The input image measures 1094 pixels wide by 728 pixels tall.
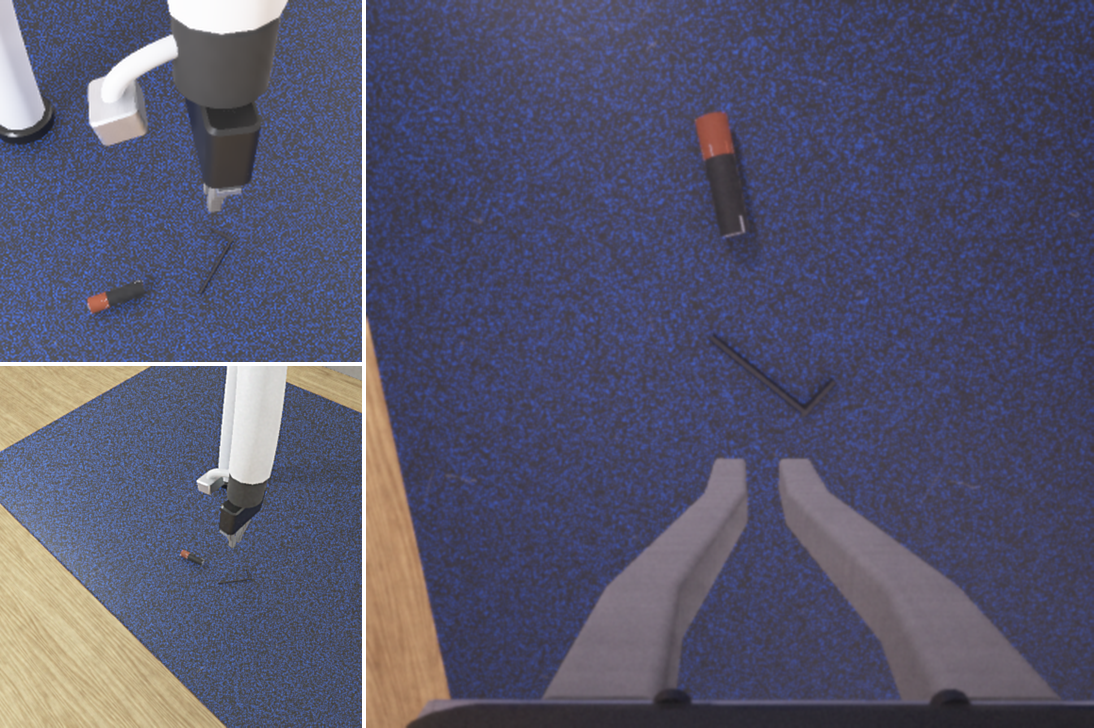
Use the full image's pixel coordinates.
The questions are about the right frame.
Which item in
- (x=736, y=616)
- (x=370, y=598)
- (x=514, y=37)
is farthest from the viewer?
(x=370, y=598)

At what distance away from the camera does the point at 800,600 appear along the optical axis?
343 millimetres

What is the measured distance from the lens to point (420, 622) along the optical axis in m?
1.351

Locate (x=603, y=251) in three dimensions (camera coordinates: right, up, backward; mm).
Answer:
(-81, 72, -281)

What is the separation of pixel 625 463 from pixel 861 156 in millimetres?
254

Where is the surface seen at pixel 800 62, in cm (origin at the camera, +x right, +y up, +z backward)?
(4.0, 17.1, -25.0)

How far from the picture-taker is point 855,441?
0.308 m

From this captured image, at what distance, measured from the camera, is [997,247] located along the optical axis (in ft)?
0.891

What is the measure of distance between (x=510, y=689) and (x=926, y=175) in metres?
0.508

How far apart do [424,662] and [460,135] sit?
1.750m

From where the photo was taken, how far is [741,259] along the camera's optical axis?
27.9 cm

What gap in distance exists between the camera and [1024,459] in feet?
1.006

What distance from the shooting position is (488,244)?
28.3cm

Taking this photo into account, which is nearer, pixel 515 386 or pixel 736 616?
pixel 515 386

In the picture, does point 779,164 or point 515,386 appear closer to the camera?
point 779,164

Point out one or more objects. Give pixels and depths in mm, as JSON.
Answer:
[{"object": "hex key", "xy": [771, 383], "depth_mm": 294}, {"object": "battery", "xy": [723, 173], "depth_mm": 250}]

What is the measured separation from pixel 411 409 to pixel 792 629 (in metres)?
0.331

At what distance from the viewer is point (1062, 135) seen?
0.255 m
